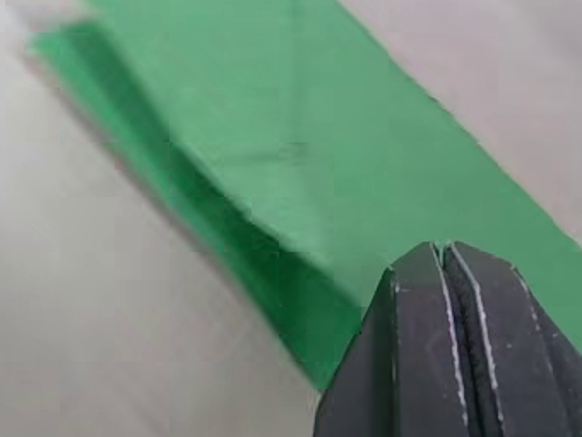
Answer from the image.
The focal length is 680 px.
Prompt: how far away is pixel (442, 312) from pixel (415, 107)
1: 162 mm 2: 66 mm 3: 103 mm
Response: 3

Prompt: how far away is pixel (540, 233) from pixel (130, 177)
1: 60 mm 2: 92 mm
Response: 2

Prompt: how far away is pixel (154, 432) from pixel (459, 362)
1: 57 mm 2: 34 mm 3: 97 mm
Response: 1

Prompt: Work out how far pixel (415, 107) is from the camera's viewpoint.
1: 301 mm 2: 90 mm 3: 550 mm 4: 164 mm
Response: 4

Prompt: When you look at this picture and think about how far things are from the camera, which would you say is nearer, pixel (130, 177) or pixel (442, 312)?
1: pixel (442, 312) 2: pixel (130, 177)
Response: 1

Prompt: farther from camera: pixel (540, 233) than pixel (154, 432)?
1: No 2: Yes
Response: 2

